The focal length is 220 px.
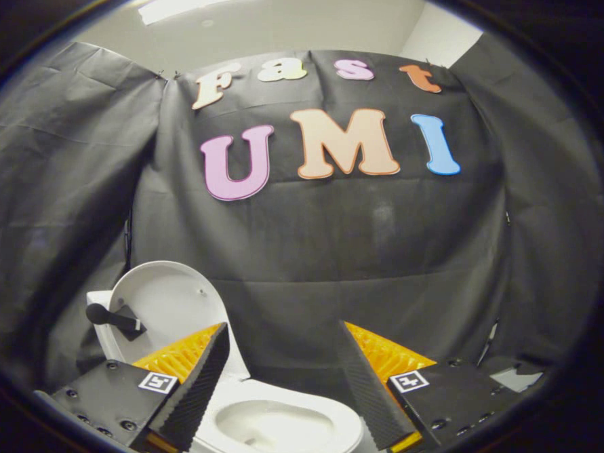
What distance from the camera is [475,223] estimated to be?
643mm

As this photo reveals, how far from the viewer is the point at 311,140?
712mm

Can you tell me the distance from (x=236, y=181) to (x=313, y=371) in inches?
33.36

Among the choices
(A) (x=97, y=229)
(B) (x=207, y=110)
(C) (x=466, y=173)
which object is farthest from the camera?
(B) (x=207, y=110)

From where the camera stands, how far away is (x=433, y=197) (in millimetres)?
667

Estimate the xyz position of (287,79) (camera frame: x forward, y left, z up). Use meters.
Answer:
(0.757, 0.045, 0.733)

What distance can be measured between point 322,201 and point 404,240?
306 mm

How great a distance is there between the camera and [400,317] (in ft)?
2.12

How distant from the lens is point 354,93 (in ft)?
2.35

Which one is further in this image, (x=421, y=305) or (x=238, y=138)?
(x=238, y=138)

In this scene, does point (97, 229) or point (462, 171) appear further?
point (462, 171)

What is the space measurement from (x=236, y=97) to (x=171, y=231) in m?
0.70

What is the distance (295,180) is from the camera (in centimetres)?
72.4

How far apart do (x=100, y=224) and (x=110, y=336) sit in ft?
1.92

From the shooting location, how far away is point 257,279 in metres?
0.71

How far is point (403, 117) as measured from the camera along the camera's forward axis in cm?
69.0

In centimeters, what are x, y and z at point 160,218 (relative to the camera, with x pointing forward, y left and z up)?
(75.5, 55.6, 4.5)

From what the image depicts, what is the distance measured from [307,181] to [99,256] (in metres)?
0.83

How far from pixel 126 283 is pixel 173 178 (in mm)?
614

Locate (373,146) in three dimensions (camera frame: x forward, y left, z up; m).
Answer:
(0.686, -0.244, 0.313)

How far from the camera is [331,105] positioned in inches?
28.35

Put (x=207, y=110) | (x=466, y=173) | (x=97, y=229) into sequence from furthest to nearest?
(x=207, y=110), (x=466, y=173), (x=97, y=229)

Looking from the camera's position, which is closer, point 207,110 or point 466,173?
point 466,173
